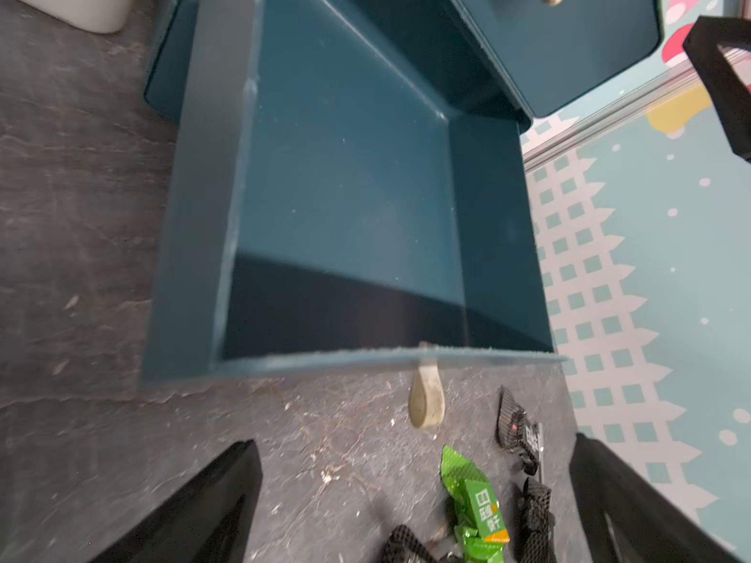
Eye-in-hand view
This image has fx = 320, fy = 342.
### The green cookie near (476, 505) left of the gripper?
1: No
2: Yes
1: No

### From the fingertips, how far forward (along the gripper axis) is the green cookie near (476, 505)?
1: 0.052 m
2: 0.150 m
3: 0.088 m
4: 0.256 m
3: 0.088 m

